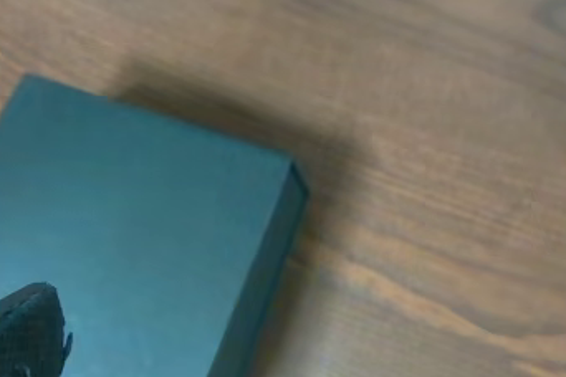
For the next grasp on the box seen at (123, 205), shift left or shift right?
left
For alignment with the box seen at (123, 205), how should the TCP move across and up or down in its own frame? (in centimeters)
left by 11.6 centimeters, then down by 10.6 centimeters
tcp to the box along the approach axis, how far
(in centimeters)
20.0 centimeters
